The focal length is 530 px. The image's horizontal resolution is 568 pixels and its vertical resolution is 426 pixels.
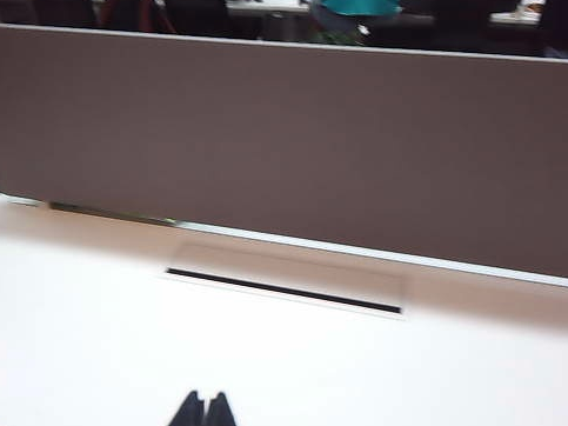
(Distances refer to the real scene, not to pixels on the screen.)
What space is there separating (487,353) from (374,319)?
15.4 cm

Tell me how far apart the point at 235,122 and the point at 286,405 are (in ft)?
1.385

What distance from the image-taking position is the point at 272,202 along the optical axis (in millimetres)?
888

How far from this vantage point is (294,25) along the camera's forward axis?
3.279 metres

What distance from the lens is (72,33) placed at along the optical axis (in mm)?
812

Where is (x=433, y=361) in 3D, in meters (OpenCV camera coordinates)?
(0.196, 0.196, 0.721)

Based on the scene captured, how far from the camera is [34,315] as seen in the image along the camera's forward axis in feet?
2.460

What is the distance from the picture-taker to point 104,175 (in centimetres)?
92.5

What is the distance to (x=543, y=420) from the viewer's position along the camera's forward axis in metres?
0.646

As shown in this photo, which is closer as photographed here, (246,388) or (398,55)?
(246,388)

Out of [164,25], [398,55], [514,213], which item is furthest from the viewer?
[164,25]

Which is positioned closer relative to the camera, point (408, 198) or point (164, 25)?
point (408, 198)

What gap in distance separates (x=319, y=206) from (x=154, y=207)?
11.55 inches

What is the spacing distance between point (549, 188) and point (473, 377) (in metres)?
0.299

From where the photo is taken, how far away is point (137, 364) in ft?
2.230

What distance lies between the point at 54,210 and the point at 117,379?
19.21 inches

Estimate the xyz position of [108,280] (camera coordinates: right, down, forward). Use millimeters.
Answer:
(-276, 107, 833)

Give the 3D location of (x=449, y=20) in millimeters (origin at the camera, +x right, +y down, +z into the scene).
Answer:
(738, -859, 2427)

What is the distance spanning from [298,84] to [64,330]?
1.572 feet

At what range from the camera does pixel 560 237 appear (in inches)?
32.79

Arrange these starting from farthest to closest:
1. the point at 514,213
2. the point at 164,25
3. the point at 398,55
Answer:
the point at 164,25
the point at 514,213
the point at 398,55

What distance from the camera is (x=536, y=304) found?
850mm

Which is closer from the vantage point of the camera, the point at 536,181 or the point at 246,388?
the point at 246,388
